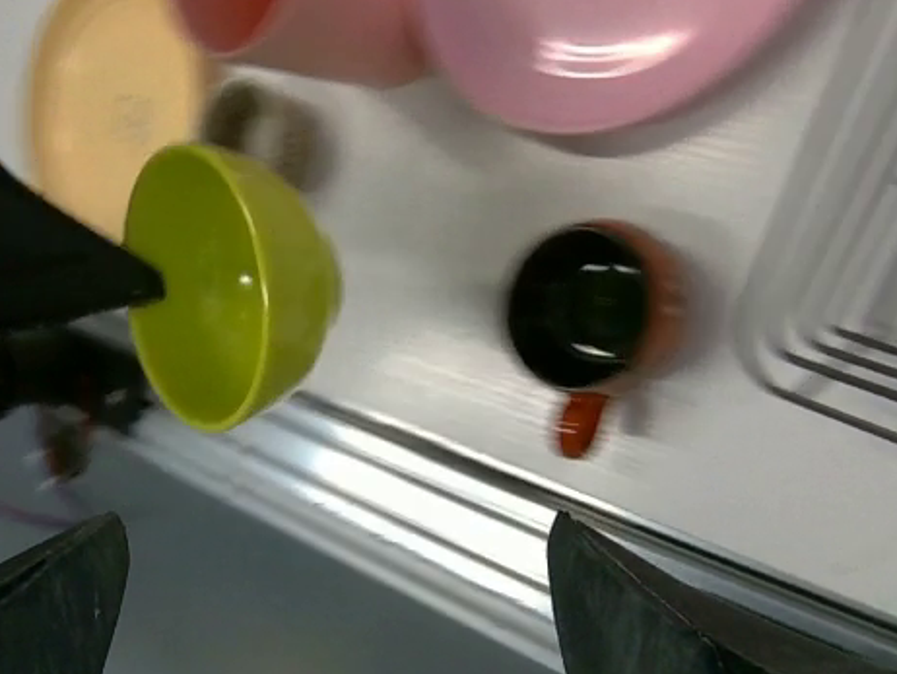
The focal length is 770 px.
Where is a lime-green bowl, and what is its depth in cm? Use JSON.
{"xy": [187, 199], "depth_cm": 31.8}
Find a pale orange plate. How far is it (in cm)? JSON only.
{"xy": [119, 82], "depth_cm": 55.9}
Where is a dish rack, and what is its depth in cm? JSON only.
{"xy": [853, 323], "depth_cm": 32.7}
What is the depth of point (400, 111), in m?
0.437
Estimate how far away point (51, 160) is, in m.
0.597
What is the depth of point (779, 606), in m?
0.361
